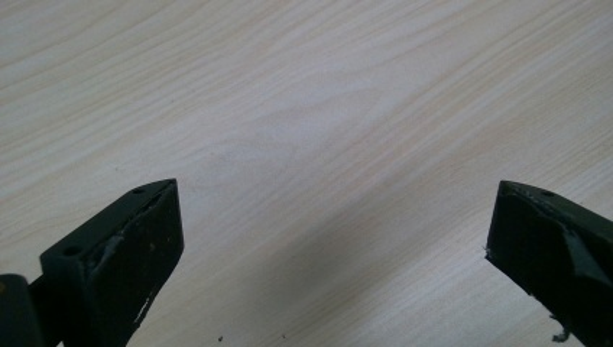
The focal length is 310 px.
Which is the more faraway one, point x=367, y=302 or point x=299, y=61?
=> Checking point x=367, y=302 against point x=299, y=61, the farther from the camera turns out to be point x=299, y=61.
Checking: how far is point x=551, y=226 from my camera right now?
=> Point x=551, y=226 sits 2.8 in from the camera.
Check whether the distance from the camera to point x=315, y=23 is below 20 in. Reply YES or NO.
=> YES.
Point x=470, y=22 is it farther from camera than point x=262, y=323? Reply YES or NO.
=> YES.
